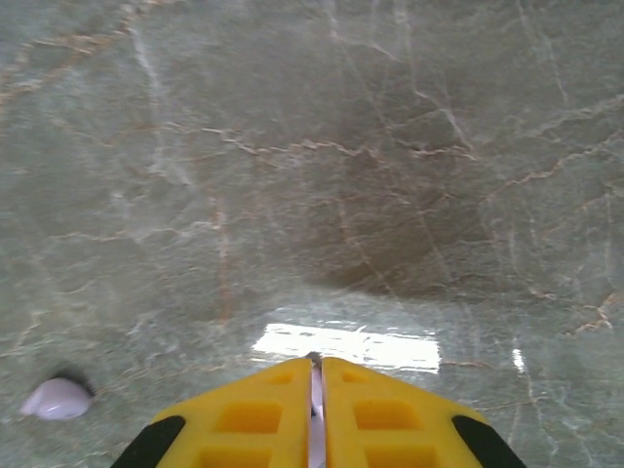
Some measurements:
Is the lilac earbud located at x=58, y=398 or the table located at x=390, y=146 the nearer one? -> The table is closest.
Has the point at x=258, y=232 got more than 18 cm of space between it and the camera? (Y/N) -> N
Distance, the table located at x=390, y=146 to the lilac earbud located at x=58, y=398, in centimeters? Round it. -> About 15 cm apart.
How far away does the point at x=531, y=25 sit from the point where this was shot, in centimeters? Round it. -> It's about 8 cm away.
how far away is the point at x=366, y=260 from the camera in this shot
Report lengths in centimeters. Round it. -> About 11 cm from the camera.
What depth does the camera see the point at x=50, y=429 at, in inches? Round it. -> Around 6 in.
